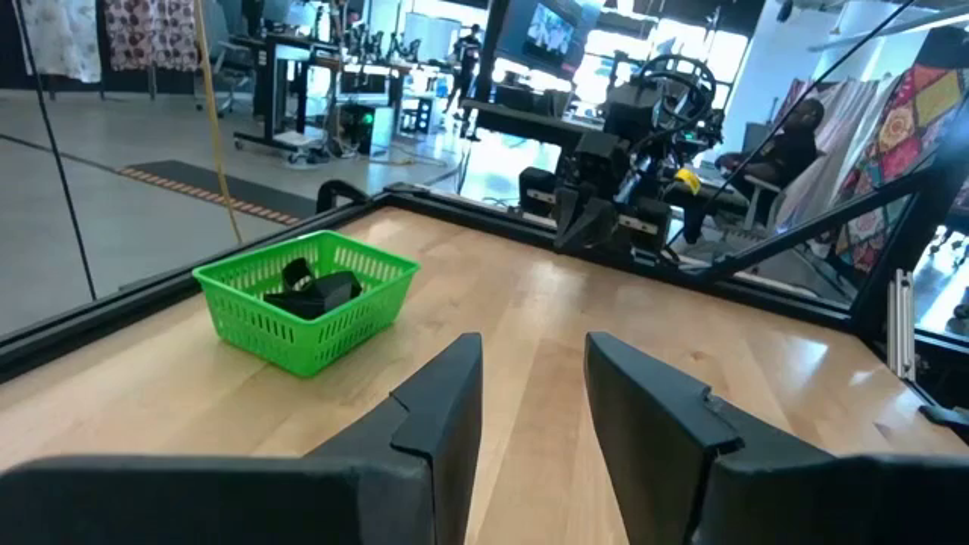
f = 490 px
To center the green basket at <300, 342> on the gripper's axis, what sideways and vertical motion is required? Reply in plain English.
Move 5.9 inches left and 4.5 inches down.
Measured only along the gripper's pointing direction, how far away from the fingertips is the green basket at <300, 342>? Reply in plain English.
8.9 inches ahead.
